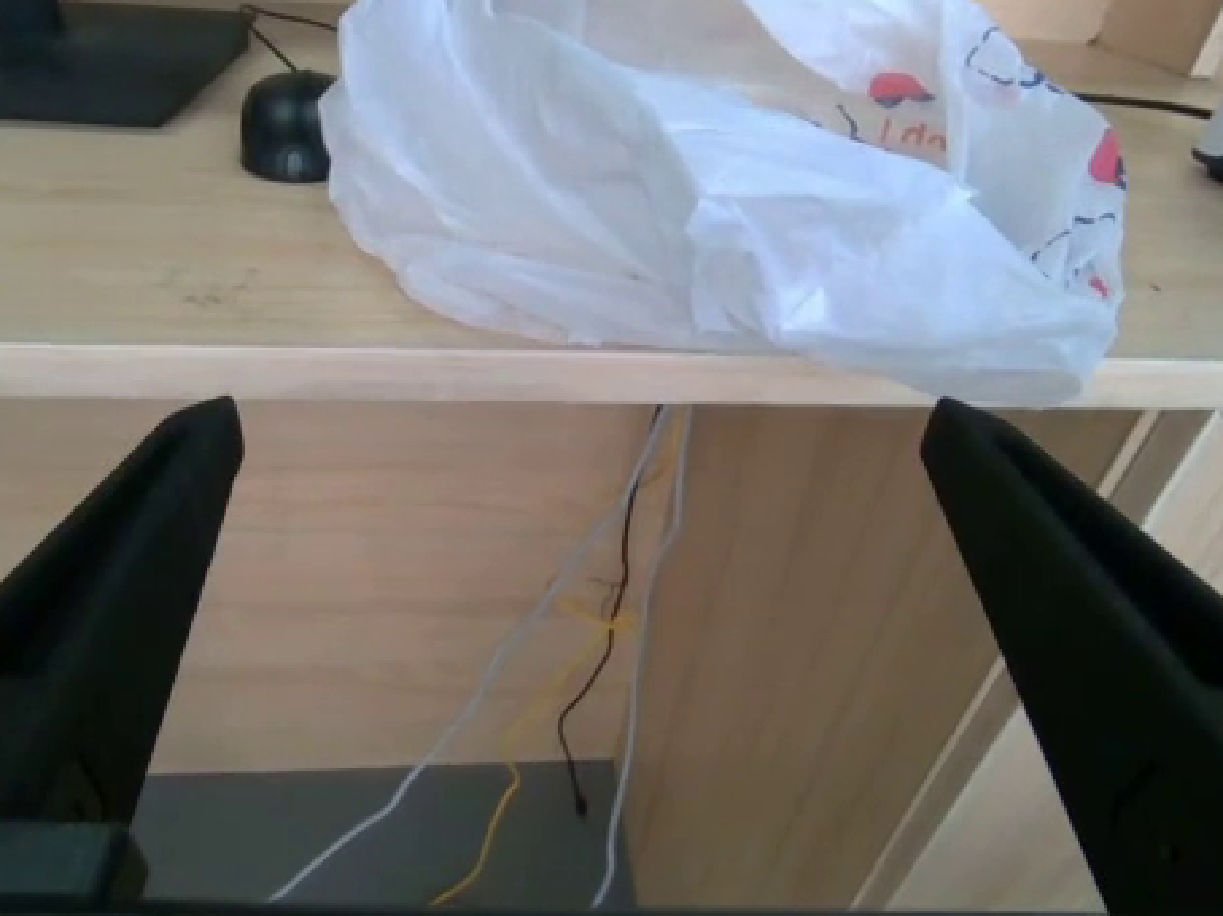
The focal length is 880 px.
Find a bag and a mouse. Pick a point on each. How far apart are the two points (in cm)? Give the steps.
Bag: at (744, 146), depth ≈ 17.1 cm
Mouse: at (284, 125), depth ≈ 36.2 cm
Gap in the image plane ≈ 16.2 cm
Depth gap = 36.2 − 17.1 = 19.1 cm
Straight-line distance = √(gap in the image plane² + depth gap²) = √(16.2² + 19.1²) = 25.0 cm
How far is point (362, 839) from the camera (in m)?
1.078
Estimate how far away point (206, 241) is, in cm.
31.6
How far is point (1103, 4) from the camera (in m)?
0.674
